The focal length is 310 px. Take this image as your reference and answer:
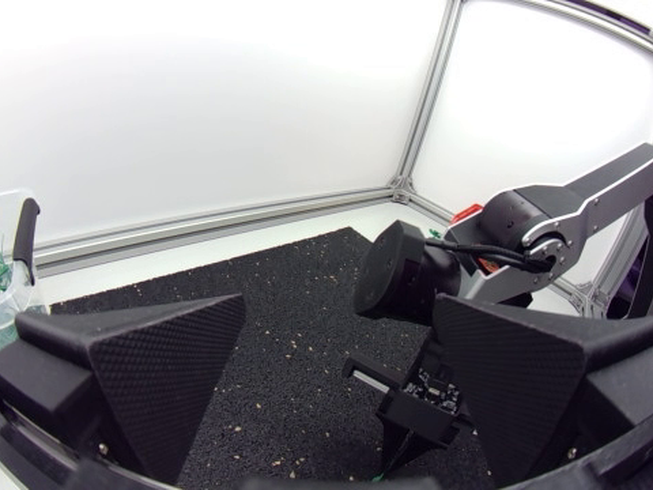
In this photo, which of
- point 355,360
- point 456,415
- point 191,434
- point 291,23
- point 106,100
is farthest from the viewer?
point 291,23

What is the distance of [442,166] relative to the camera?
0.883 metres

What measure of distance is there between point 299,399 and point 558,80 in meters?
0.920

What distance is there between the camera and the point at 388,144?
0.861 m

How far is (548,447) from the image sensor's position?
1.41 inches

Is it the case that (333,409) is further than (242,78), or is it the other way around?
(242,78)

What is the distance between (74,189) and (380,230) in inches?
25.75

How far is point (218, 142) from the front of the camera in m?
0.501

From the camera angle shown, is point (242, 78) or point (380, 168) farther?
point (380, 168)

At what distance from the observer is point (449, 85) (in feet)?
2.604

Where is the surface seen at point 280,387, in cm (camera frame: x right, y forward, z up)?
(-5.1, 31.1, -15.6)

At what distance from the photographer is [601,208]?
0.161 metres

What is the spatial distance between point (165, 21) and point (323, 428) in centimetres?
55.4

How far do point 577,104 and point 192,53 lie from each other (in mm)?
893

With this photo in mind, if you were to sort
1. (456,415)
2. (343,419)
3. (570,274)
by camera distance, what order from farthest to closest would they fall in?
(570,274)
(343,419)
(456,415)

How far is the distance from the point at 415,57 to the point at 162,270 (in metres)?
0.823

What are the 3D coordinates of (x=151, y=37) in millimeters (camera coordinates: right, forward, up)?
(-255, 313, 288)

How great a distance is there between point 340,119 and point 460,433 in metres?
0.660

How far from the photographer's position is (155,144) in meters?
0.419

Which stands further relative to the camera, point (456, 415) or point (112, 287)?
point (112, 287)

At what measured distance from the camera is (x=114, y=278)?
1.256 feet

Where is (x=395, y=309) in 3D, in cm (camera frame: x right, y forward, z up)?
(4.1, 18.1, -4.0)

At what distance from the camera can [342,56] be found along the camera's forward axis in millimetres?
577
